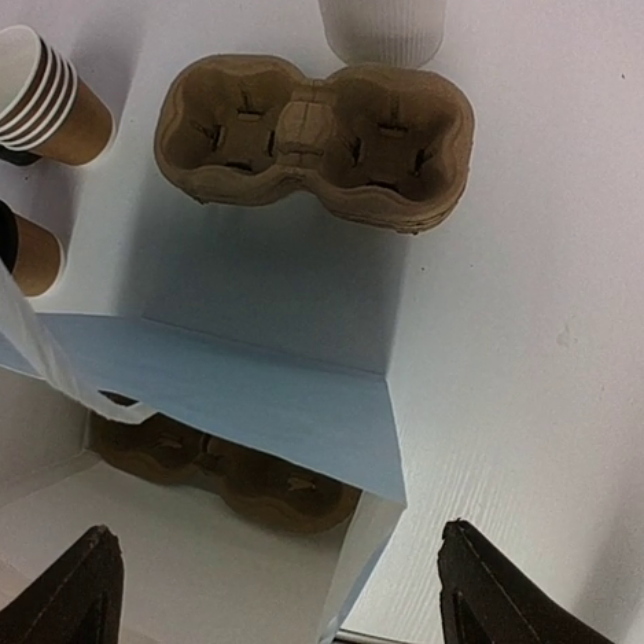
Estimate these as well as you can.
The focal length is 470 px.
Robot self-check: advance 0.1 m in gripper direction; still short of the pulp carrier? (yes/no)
yes
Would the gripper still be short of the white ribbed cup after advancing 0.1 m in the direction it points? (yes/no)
yes
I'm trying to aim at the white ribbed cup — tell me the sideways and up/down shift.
Go 0.075 m to the right and 0.149 m up.
